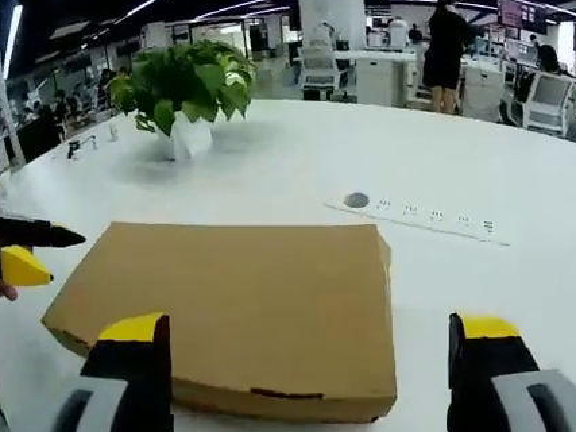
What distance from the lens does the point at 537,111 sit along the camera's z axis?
1.516 m

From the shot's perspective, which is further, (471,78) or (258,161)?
(471,78)

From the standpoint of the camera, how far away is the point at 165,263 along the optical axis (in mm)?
231

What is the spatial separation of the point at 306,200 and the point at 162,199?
28.4 centimetres

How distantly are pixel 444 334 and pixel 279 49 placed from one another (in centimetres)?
604.4

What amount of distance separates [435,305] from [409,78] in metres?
3.220

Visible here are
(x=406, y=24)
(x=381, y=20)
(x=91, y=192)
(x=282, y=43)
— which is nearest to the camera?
(x=91, y=192)

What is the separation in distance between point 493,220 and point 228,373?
0.406 m

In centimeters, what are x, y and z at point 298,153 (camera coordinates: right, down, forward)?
(2.3, -13.9, 61.7)

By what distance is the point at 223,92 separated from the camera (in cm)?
56.7

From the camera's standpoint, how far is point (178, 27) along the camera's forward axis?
5477 millimetres

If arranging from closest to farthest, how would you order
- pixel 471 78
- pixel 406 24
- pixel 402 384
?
pixel 402 384 → pixel 471 78 → pixel 406 24

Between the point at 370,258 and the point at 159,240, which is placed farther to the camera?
the point at 159,240

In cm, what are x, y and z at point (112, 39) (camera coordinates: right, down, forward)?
(-418.7, -394.1, 472.0)

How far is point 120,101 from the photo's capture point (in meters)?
0.548

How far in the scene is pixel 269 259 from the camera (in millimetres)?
223

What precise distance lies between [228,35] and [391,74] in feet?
14.595

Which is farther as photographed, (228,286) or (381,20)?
(381,20)

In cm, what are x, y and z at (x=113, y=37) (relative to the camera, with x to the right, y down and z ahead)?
(-416.7, -401.3, 471.4)

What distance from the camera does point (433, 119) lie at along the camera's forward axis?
73.3 cm

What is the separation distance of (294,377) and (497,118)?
311.2cm

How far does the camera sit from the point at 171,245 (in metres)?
0.252

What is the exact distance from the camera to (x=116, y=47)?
4.908 metres
